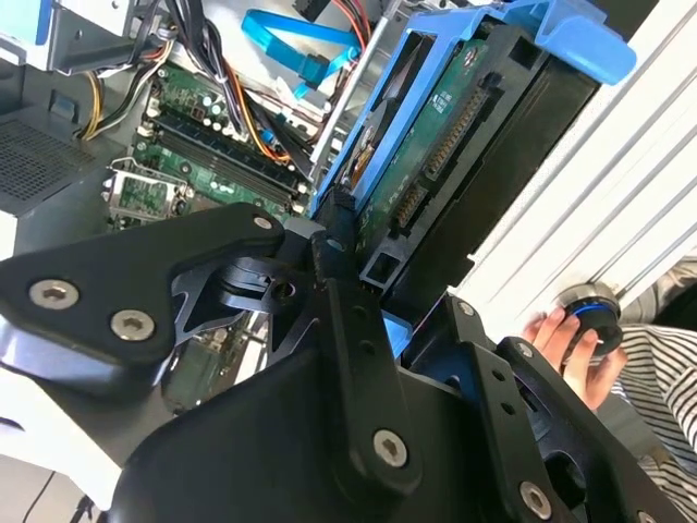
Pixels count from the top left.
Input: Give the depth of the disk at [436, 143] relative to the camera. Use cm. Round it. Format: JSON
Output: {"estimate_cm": 11}
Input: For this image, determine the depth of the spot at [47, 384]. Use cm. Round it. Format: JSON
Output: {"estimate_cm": 6}
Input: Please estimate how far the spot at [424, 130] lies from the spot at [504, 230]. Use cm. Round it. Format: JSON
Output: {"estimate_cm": 35}
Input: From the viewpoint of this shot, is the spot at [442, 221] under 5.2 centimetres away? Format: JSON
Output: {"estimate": false}
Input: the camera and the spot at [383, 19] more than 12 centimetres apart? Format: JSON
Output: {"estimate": true}
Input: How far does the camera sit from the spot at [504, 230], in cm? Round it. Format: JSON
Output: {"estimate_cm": 44}
